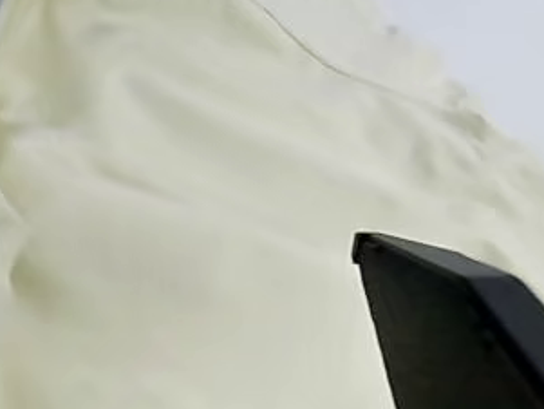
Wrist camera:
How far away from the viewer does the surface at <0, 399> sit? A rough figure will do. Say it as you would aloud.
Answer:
Five inches
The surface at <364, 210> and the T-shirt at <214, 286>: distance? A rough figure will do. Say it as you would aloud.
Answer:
Three inches
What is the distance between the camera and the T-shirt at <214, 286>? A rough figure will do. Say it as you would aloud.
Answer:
Seven inches
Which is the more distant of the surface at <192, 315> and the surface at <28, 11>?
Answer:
The surface at <28, 11>
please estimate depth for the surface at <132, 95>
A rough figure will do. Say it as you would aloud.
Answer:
Eight inches
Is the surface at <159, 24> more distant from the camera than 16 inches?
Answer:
No
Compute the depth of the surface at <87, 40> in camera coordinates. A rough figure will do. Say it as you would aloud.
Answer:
Eight inches
